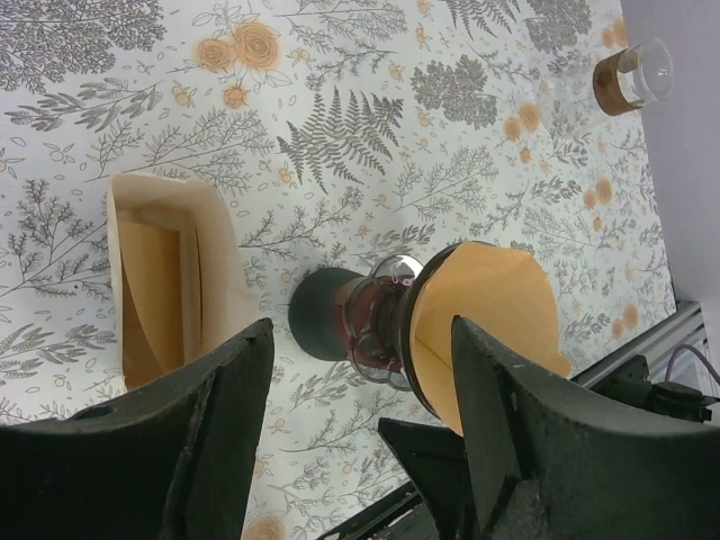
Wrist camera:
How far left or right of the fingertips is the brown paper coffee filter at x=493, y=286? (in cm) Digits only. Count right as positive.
6.9
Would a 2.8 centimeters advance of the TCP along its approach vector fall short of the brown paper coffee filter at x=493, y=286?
yes
